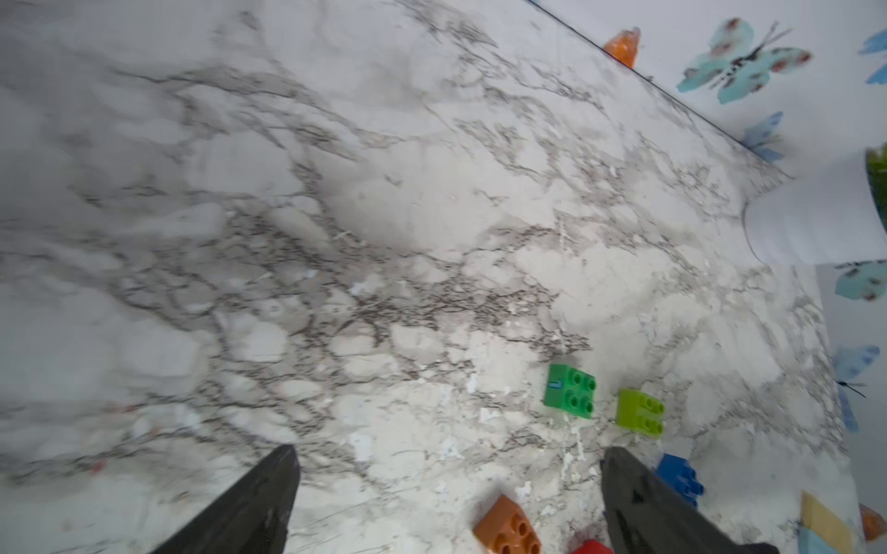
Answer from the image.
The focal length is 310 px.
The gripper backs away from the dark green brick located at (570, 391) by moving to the left.
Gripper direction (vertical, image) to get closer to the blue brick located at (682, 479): down.
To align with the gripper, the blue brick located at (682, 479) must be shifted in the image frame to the left.
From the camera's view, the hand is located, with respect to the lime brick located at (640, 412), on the left.
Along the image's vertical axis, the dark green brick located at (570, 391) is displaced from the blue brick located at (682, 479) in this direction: up.
